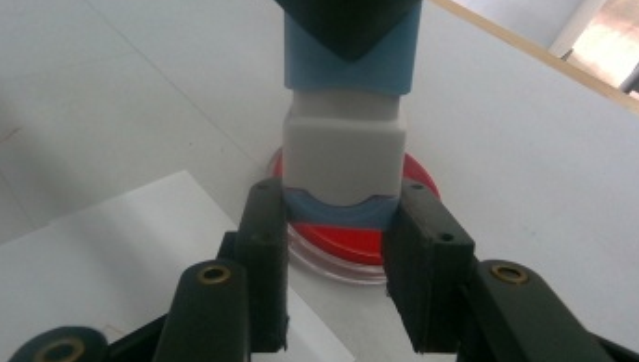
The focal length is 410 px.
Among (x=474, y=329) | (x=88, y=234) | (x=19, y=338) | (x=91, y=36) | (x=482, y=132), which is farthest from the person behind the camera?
(x=482, y=132)

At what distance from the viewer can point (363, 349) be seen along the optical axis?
0.464ft

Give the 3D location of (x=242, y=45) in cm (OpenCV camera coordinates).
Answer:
(-5.1, -8.9, 26.3)

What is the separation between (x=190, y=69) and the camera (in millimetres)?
231

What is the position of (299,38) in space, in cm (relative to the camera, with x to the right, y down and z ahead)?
(-0.3, -2.5, 7.0)

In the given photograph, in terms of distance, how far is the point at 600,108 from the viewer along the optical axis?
1.061ft

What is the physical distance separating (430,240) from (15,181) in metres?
0.161

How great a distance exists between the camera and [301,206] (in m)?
0.085

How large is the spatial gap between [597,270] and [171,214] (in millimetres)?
199

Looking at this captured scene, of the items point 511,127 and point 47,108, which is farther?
point 511,127

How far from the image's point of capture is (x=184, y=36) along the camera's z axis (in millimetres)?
253

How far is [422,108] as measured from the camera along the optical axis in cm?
26.2

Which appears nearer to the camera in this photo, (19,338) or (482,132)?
(19,338)

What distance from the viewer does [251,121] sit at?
0.212 m

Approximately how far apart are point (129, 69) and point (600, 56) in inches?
103.29

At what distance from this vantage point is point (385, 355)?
0.142 m

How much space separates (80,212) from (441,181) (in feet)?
0.557

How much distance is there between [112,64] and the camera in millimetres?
217

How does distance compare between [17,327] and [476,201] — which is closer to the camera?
[17,327]

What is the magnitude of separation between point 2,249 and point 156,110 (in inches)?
3.69

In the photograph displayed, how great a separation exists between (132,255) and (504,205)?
180mm

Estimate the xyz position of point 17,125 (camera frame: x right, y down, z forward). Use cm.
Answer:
(-13.3, -2.5, 17.1)

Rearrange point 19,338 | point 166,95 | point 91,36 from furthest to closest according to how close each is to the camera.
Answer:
point 91,36, point 166,95, point 19,338
